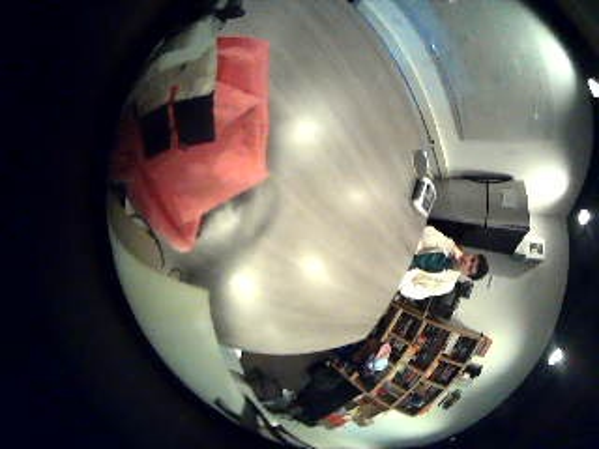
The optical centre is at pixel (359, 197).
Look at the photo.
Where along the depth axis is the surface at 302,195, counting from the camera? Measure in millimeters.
287 mm.
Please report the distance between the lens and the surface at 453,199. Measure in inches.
71.1 in.
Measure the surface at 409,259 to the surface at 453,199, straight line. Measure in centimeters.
161.8 cm.
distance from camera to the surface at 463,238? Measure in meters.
1.666 m.
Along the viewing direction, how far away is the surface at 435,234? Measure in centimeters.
104.1 cm.
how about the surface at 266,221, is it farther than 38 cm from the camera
No.
